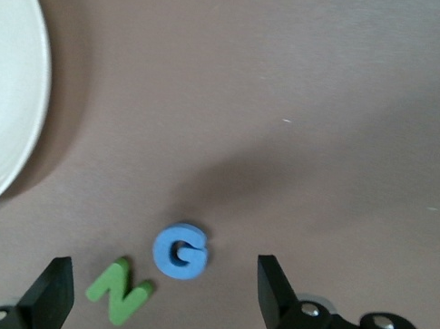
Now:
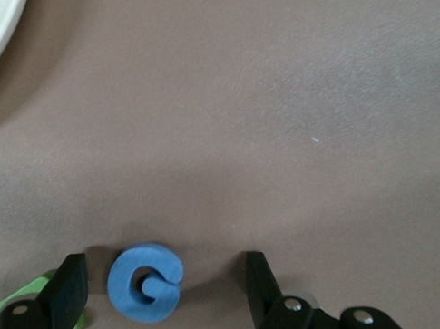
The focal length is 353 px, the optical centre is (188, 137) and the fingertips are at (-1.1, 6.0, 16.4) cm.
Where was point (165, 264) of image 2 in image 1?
[191, 237]
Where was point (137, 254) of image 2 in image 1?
[170, 233]
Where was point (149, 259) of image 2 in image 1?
[179, 235]
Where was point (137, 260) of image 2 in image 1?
[171, 237]
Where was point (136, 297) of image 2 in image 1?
[176, 263]
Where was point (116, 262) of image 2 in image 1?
[156, 241]
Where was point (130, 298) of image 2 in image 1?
[172, 265]
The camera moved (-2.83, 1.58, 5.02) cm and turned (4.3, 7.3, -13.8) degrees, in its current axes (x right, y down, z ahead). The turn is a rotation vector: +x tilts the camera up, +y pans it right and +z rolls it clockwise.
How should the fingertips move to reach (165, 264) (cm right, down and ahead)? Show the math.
In image 1: (191, 237)
Lens distortion: small
With the camera's turn undone = (191, 237) rotated by (-4.3, -7.3, 13.8) degrees = (118, 260)
Disparity in x = 118 − 165 = -47 px
Pixels from centre = 118 − 188 = -70 px
Depth = (focal length × move right − pixels from centre × move ahead) ÷ disparity = (353 × (-2.83) − (-70) × 5.02) ÷ (-47) = (-998.99 − (-351.4)) ÷ (-47) = -647.59 ÷ (-47) = 13.8 cm
Right of the camera = (x − centre x) × depth ÷ focal length = (165 − 188) × 13.8 ÷ 353 = -0.9 cm
Down from the camera = (y − centre y) × depth ÷ focal length = (264 − 137) × 13.8 ÷ 353 = 5.0 cm
Offset = (right, down, depth) − fingertips = (-0.9, 5.0, 13.8) − (-1.1, 6.0, 16.4) = (0.2, -1.0, -2.6) cm
Would the fingertips close on that exact spot? maybe
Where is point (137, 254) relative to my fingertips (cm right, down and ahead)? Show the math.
In image 1: (170, 233)
Lens distortion: small
With the camera's turn undone = (170, 233) rotated by (-4.3, -7.3, 13.8) degrees = (97, 251)
Disparity in x = 97 − 137 = -40 px
Pixels from centre = 97 − 188 = -91 px
Depth = (focal length × move right − pixels from centre × move ahead) ÷ disparity = (353 × (-2.83) − (-91) × 5.02) ÷ (-40) = (-998.99 − (-456.82)) ÷ (-40) = -542.17 ÷ (-40) = 13.6 cm
Right of the camera = (x − centre x) × depth ÷ focal length = (137 − 188) × 13.6 ÷ 353 = -2.0 cm
Down from the camera = (y − centre y) × depth ÷ focal length = (254 − 137) × 13.6 ÷ 353 = 4.5 cm
Offset = (right, down, depth) − fingertips = (-2.0, 4.5, 13.6) − (-1.1, 6.0, 16.4) = (-0.9, -1.5, -2.8) cm
Would the fingertips close on that exact spot? maybe
